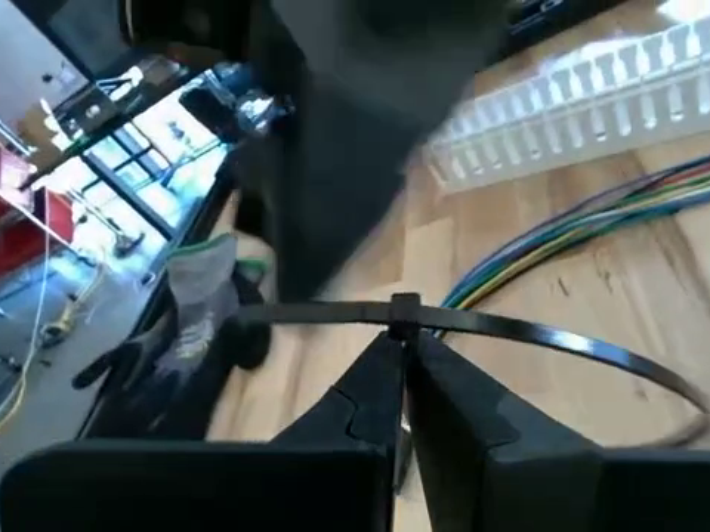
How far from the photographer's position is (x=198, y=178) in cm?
382.8

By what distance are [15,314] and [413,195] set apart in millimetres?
4600

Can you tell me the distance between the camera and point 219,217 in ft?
2.088

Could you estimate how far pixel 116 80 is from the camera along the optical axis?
227.5 centimetres

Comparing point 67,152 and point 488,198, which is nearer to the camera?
point 488,198

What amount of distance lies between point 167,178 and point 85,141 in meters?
1.646

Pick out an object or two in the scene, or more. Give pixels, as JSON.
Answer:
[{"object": "black zip tie", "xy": [564, 343]}]

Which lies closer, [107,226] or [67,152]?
[67,152]

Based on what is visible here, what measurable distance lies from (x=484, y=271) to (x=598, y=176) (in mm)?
101

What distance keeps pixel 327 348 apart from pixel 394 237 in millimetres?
109

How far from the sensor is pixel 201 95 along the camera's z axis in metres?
3.445

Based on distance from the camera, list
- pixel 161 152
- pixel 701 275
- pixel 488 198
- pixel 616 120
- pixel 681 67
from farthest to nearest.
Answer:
1. pixel 161 152
2. pixel 488 198
3. pixel 616 120
4. pixel 681 67
5. pixel 701 275

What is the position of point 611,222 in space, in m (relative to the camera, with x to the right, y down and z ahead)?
(0.153, -0.026, 0.283)

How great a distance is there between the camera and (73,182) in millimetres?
3674

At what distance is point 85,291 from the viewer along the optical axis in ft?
12.225

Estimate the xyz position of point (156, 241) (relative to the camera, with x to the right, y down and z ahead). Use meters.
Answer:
(-1.520, -0.186, 3.666)

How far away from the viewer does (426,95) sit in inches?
4.92

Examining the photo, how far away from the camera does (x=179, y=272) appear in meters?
0.474
